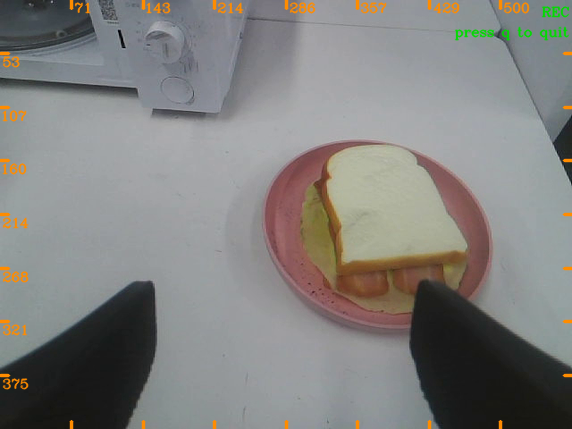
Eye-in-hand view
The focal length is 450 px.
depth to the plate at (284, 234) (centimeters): 42.5
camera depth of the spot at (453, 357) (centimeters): 9.8
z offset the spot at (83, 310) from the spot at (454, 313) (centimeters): 28.2
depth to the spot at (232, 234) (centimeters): 43.3
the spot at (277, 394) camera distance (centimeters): 34.3
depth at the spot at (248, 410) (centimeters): 33.4
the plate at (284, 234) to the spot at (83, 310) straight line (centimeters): 18.5
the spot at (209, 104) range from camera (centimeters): 51.1
